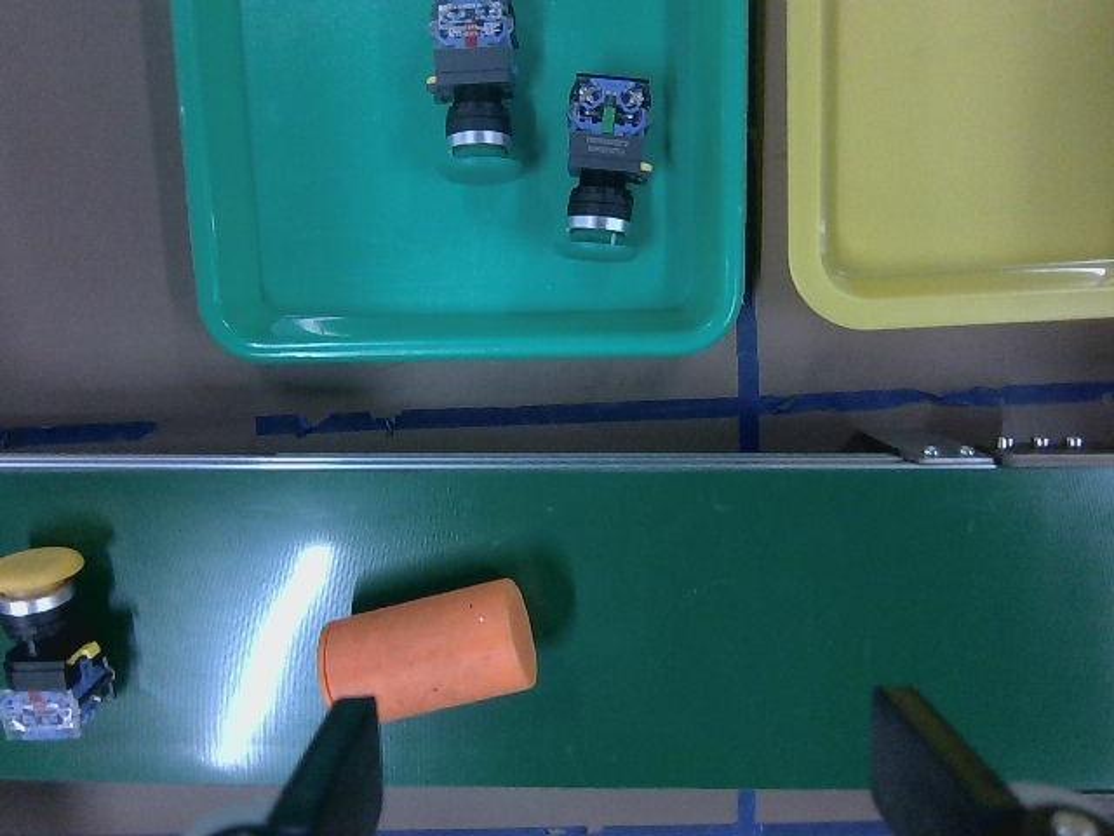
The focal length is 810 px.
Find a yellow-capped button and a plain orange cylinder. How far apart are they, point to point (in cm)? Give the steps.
Yellow-capped button: pixel (32, 573), depth ≈ 33.3 cm
Plain orange cylinder: pixel (455, 648), depth ≈ 32.2 cm
Offset across the image ≈ 17.9 cm
Depth offset = 33.3 − 32.2 = 1.1 cm
Straight-line distance = √(offset across the image² + depth offset²) = √(17.9² + 1.1²) = 17.9 cm
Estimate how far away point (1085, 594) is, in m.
0.343
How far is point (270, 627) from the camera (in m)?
0.356
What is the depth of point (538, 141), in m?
0.380
